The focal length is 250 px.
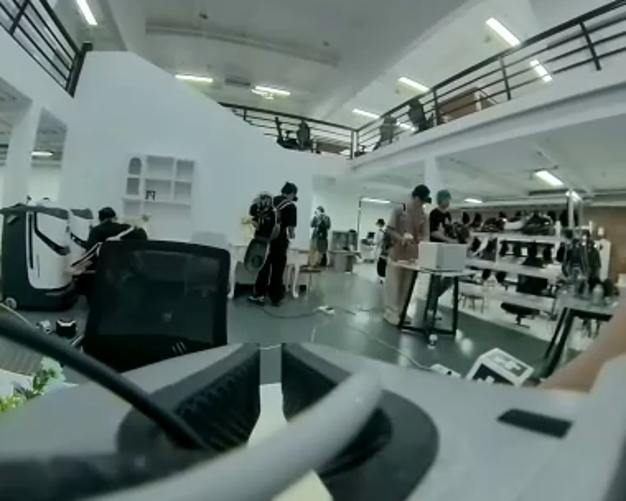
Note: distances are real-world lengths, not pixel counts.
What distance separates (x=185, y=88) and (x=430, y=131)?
389.5 cm

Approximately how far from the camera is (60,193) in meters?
2.317

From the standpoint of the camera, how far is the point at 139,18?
10.879ft

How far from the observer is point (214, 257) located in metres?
0.849

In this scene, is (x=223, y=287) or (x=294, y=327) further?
(x=294, y=327)

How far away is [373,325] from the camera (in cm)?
290.7

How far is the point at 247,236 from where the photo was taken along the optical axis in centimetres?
349.5

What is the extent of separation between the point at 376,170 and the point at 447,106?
1812mm

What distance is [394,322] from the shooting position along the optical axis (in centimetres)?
301.1

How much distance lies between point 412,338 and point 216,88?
8.172 m

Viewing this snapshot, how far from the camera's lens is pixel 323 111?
7.240 metres

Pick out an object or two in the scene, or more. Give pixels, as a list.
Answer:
- cable [20,335]

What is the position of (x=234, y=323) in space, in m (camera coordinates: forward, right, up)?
(2.462, -0.788, -0.777)

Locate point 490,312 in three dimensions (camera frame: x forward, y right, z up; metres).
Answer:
(3.874, 2.988, -1.081)

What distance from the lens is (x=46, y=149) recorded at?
301.7 cm

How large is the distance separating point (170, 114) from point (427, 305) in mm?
4304

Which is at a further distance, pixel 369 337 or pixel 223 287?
pixel 369 337

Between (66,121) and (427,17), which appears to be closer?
(66,121)
